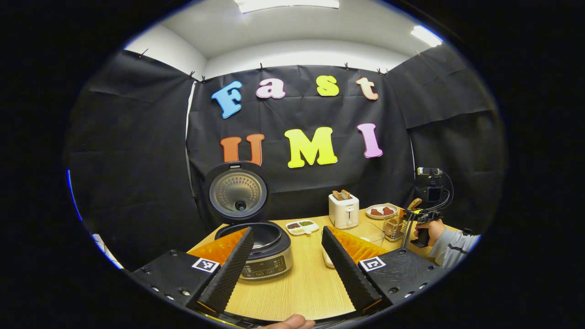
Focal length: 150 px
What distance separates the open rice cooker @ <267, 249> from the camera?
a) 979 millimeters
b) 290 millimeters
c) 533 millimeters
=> b
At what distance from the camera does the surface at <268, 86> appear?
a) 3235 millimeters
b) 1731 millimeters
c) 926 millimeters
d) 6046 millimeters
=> c
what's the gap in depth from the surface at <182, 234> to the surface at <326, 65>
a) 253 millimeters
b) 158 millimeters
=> a
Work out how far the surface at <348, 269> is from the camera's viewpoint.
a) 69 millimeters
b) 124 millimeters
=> a
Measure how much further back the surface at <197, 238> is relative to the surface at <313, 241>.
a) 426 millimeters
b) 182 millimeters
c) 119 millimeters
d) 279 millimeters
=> d
